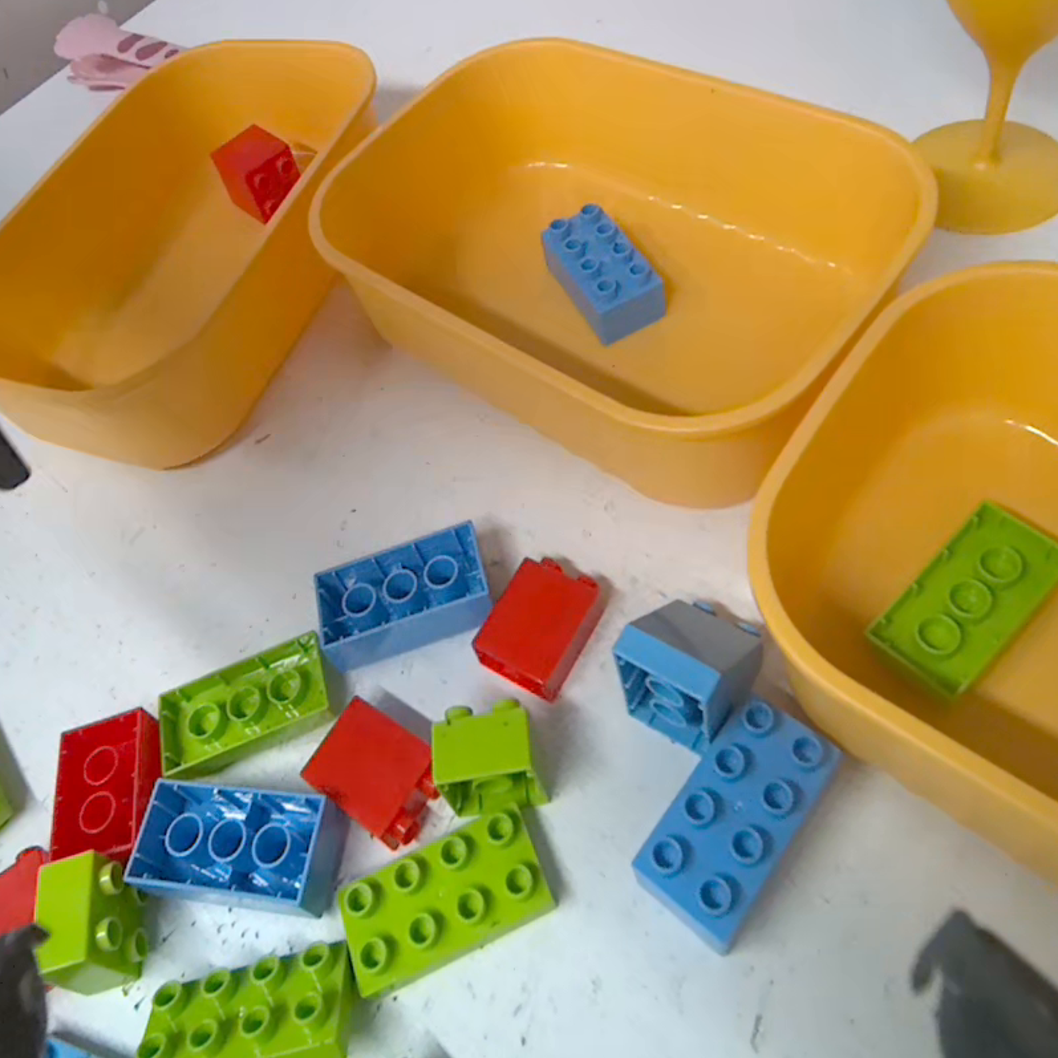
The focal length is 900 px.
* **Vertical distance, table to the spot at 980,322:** 49 millimeters
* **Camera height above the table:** 296 millimeters
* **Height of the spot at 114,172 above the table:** 44 millimeters
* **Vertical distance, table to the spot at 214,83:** 50 millimeters
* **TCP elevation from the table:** 194 millimeters
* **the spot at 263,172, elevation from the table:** 31 millimeters
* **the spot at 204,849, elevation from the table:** 19 millimeters
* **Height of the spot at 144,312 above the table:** 0 millimeters
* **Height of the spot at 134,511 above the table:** 0 millimeters
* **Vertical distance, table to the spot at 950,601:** 15 millimeters
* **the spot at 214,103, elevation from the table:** 40 millimeters
